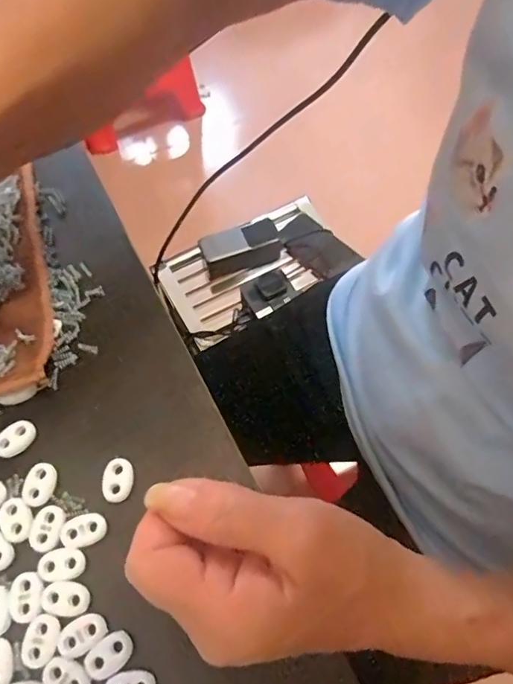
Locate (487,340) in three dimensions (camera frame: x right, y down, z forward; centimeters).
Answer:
(12.5, 0.1, 26.7)

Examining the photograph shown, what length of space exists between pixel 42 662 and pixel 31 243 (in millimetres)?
242

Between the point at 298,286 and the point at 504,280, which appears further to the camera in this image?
the point at 298,286

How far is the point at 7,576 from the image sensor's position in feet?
0.748

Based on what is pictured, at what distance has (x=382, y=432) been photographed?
352 mm

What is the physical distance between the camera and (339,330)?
0.429m

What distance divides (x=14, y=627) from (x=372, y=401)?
264 millimetres

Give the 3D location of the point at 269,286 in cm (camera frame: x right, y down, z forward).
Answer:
(2.0, -8.1, 76.9)

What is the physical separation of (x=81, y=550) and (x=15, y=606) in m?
0.038

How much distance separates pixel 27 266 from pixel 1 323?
41 mm

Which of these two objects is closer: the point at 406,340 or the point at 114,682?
the point at 114,682

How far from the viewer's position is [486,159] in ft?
0.775

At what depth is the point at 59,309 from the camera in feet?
0.980

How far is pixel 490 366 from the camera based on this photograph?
0.278m

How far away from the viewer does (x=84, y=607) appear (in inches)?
8.65

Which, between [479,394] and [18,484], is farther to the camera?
[479,394]

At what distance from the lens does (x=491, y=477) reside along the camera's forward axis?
0.945 ft

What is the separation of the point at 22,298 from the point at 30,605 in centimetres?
17.5

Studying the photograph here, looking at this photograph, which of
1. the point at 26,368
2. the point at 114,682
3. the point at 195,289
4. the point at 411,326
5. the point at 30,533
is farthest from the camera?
the point at 195,289

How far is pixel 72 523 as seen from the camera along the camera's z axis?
0.237 meters

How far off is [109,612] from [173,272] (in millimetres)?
684

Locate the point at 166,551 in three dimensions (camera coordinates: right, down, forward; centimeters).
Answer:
(-3.3, 7.6, 16.9)

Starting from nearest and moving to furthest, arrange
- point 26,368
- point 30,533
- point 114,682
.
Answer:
point 114,682 → point 30,533 → point 26,368
